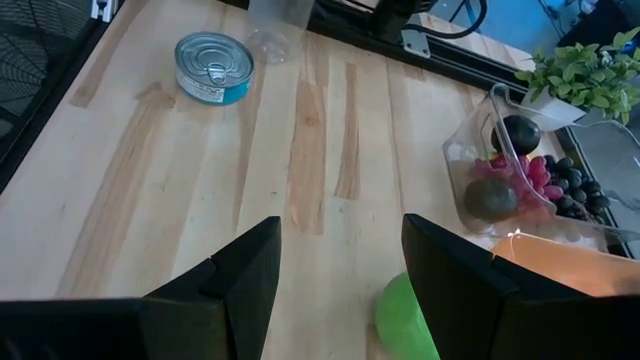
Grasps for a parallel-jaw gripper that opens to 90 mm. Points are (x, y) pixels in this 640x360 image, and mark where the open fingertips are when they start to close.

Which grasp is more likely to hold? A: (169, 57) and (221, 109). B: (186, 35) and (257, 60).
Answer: A

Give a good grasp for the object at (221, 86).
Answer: [[170, 75], [250, 96]]

